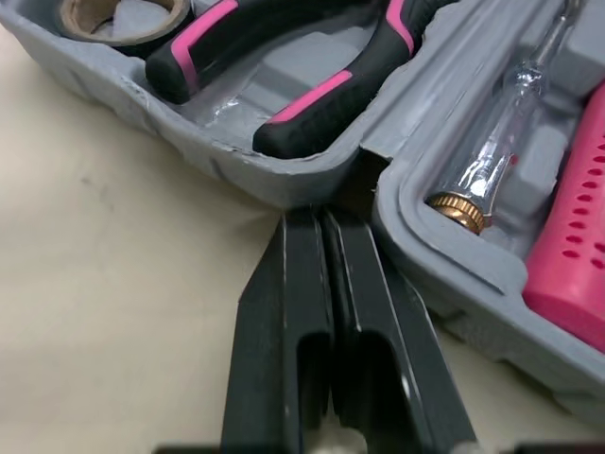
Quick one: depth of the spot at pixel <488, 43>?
101mm.
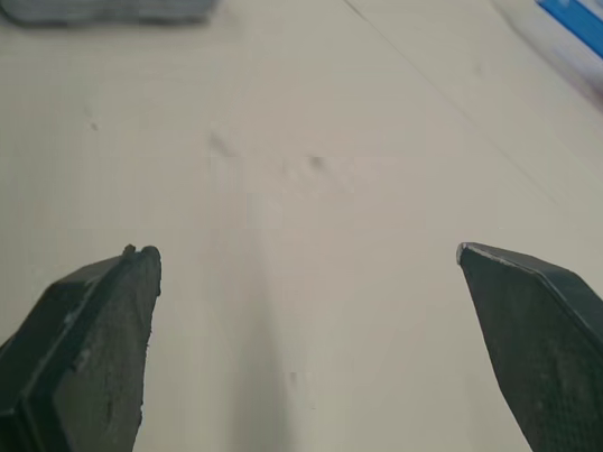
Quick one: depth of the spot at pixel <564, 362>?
67mm.
